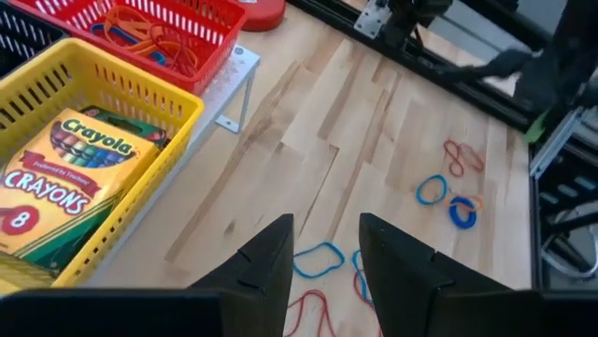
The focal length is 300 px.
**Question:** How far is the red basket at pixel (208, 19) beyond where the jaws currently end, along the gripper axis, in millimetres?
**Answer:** 238 mm more.

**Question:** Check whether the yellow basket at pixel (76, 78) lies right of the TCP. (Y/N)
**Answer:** N

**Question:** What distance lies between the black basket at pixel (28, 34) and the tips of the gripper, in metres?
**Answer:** I'd put it at 0.283 m.

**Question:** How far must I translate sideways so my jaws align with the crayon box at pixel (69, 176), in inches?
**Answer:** Roughly 6.3 in left for the crayon box at pixel (69, 176).

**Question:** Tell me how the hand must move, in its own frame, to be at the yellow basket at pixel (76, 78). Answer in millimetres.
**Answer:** The fingertips will meet the yellow basket at pixel (76, 78) after a gripper-frame move of 186 mm left, 44 mm up and 146 mm forward.

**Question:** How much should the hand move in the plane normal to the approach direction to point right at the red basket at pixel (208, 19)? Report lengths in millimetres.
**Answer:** In the gripper's frame, pointing the fingers straight at the red basket at pixel (208, 19) calls for a shift of 104 mm left and 96 mm up.

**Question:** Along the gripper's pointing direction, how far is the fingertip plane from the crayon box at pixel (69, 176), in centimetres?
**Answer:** It's 8.3 cm.

